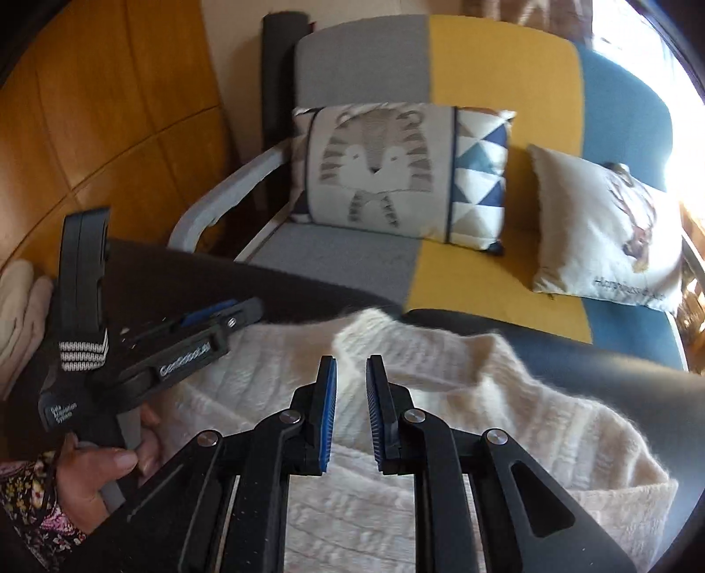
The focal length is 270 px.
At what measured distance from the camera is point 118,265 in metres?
0.373

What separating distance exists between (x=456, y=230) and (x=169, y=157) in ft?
3.334

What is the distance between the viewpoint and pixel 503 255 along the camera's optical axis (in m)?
0.516

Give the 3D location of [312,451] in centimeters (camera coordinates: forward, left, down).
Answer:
(6.7, 1.0, 4.4)

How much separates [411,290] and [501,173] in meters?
0.317

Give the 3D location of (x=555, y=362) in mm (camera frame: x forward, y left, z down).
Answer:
(168, -170, 56)

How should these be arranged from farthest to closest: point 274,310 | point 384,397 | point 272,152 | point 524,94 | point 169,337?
point 272,152
point 524,94
point 274,310
point 169,337
point 384,397

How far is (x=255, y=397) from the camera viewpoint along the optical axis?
0.534 ft

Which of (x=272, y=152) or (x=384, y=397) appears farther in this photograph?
(x=272, y=152)

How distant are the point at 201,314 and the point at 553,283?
0.564 metres

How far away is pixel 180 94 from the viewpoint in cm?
68.7

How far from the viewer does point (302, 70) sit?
54.8 cm

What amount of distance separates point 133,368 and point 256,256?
0.558 m

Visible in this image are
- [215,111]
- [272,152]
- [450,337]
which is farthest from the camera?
[215,111]

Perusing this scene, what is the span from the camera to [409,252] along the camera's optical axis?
1.824 feet

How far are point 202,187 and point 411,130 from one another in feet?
3.022

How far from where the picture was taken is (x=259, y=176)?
578mm

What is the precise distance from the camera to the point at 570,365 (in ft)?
0.535

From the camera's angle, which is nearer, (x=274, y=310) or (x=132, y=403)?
(x=132, y=403)

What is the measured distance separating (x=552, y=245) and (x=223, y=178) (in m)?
1.258

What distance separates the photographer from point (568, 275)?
1.287ft

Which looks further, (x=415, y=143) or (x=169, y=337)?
(x=415, y=143)

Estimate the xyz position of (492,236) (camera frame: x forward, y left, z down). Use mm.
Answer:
(501, -305, -119)
